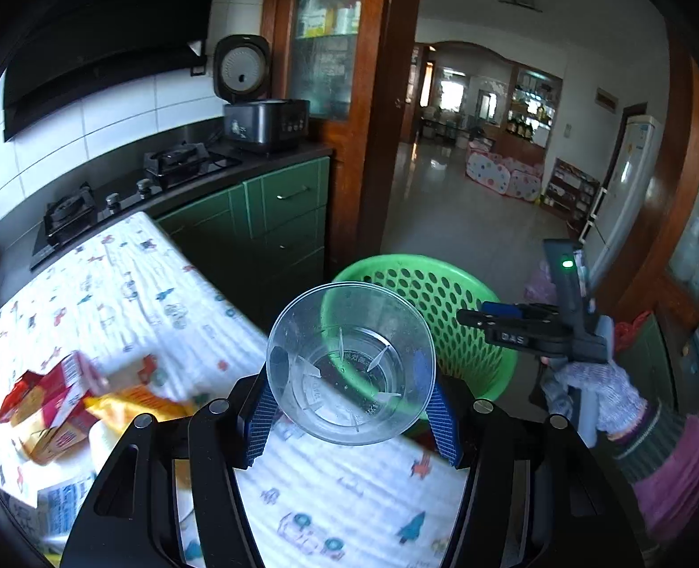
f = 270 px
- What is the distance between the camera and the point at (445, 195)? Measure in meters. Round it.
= 2.73
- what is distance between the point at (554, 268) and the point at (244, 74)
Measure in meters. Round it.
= 1.17
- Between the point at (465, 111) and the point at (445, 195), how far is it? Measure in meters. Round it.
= 2.98
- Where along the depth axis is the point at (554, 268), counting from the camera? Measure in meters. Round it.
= 0.18
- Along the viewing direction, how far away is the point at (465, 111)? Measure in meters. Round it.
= 4.14
